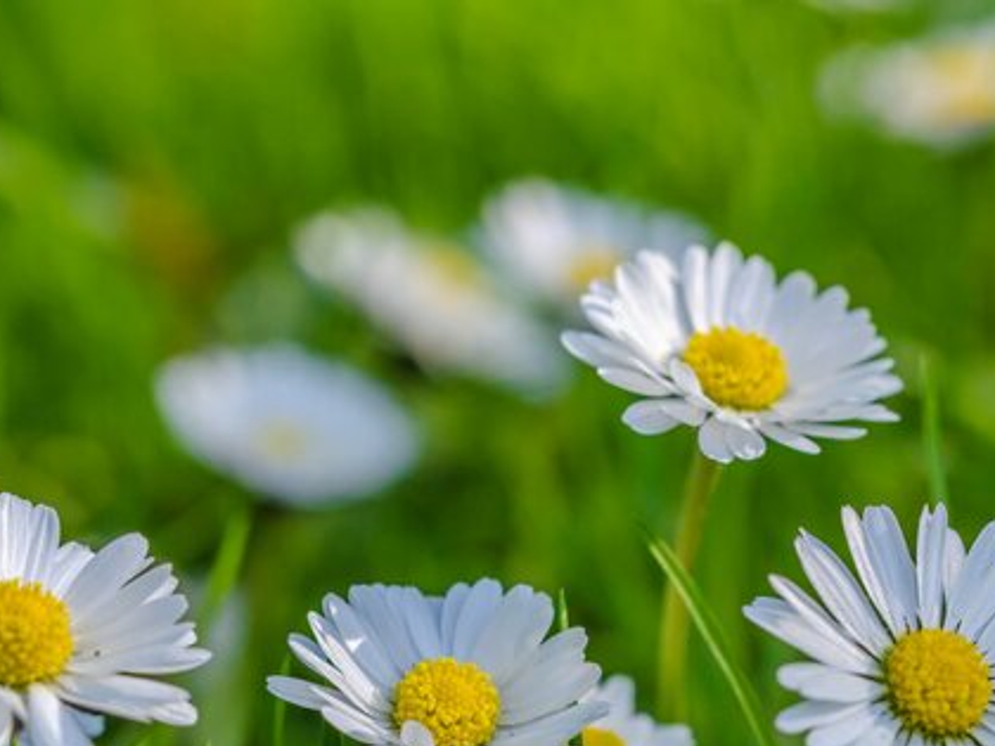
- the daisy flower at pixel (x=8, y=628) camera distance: 17.3 centimetres
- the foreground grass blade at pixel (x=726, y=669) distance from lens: 19.3 centimetres
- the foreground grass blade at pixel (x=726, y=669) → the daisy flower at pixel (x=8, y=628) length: 4.8 centimetres
